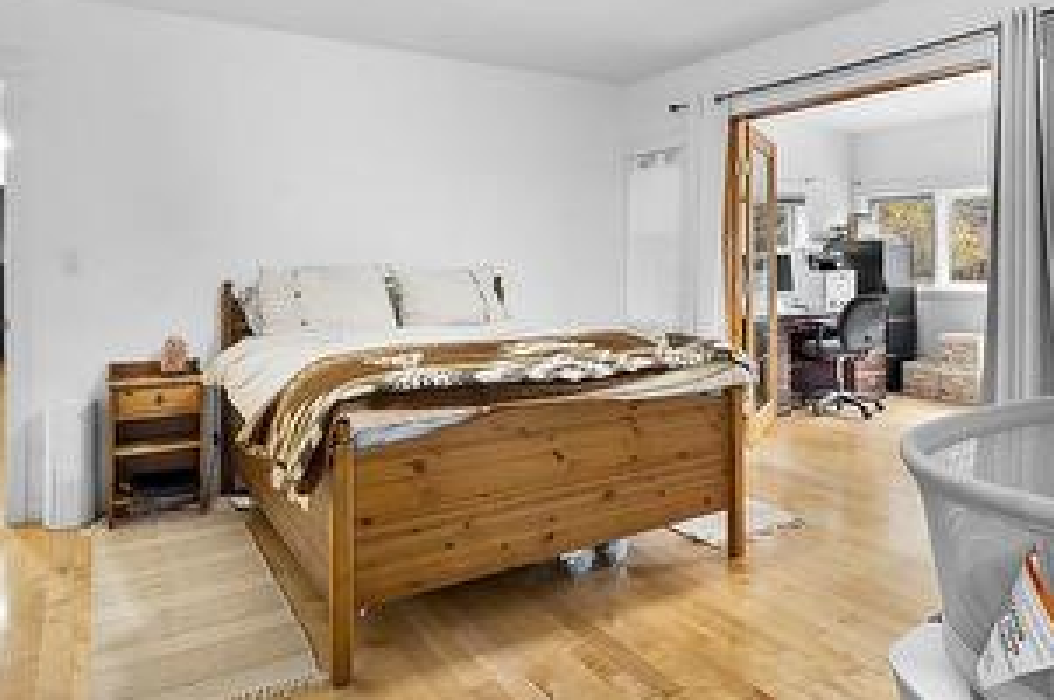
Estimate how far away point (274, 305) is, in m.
3.652
